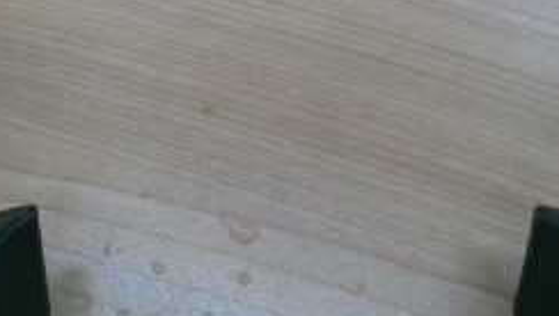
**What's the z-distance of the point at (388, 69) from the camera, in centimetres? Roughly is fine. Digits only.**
13

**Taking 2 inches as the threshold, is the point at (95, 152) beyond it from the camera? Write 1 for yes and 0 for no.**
1

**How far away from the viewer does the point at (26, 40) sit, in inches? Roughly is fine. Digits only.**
5

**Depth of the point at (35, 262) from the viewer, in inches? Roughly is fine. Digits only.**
3

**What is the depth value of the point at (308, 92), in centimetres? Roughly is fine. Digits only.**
12

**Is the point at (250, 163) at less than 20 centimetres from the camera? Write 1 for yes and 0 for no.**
1

